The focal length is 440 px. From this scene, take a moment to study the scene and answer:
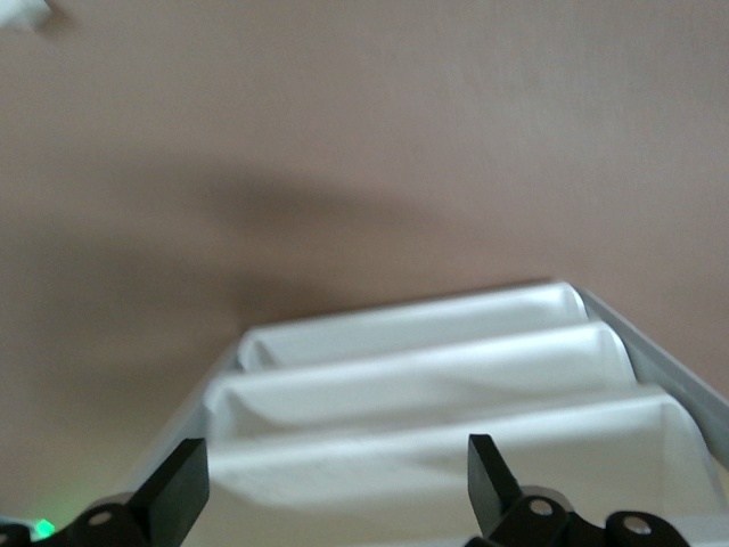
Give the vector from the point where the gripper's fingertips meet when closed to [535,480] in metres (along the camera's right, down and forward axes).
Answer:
(0.092, 0.036, 0.049)

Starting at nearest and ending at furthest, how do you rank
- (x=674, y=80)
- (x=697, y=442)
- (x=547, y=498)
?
(x=547, y=498)
(x=697, y=442)
(x=674, y=80)

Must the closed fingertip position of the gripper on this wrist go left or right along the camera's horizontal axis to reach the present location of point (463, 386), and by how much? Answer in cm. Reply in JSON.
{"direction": "right", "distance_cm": 7.1}

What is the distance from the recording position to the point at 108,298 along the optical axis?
1.204 feet

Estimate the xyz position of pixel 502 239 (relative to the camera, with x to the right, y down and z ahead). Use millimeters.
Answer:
(103, -29, 336)

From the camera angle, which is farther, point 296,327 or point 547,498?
point 296,327

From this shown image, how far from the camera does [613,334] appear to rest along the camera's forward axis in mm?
256

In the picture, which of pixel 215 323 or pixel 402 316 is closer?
pixel 402 316

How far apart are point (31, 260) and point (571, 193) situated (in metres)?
0.430

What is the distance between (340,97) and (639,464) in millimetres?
280

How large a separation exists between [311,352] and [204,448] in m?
0.202

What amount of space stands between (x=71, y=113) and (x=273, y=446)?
0.930ft

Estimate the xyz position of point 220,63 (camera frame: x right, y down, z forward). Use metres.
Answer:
(-0.103, -0.150, 0.305)

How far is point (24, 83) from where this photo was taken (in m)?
0.315

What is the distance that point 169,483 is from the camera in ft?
0.399

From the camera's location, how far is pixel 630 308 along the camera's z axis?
348 millimetres

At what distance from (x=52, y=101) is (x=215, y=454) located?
28.0cm

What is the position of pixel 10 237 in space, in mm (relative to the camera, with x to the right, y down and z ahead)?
(-289, -33, 354)

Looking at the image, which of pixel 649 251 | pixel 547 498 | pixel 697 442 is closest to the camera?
pixel 547 498

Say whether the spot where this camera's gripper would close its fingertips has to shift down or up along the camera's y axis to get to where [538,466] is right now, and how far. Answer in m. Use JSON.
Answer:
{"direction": "down", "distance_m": 0.029}

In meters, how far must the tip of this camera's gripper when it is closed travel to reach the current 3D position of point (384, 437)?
0.058

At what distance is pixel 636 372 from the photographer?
0.243 m

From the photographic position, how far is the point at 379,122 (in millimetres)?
313

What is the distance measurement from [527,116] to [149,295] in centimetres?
32.5

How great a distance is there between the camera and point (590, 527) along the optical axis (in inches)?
4.09

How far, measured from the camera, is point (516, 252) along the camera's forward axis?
339 millimetres

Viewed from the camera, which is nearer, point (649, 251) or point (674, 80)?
point (674, 80)
